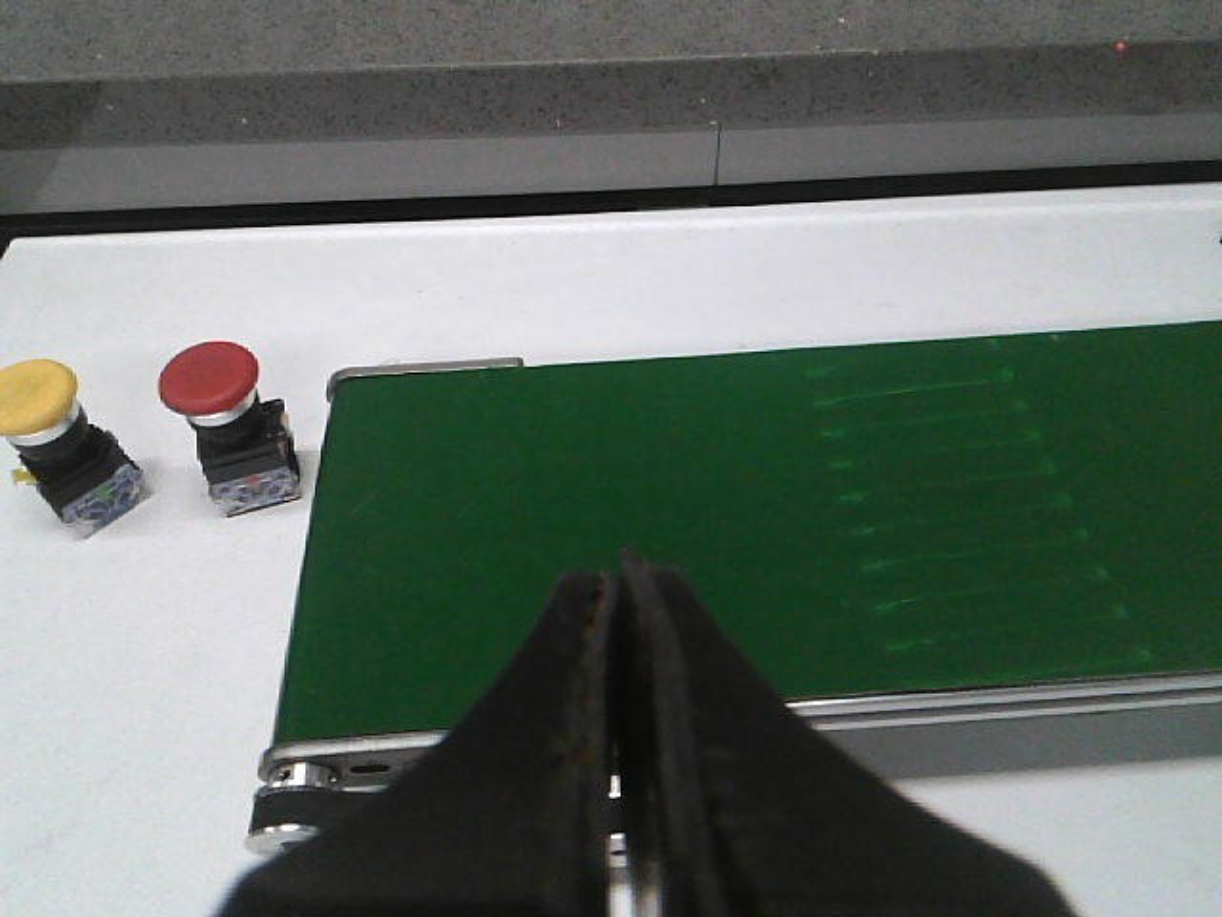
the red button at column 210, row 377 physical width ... 0.04 m
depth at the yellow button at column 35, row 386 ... 0.37 m
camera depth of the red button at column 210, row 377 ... 0.37 m
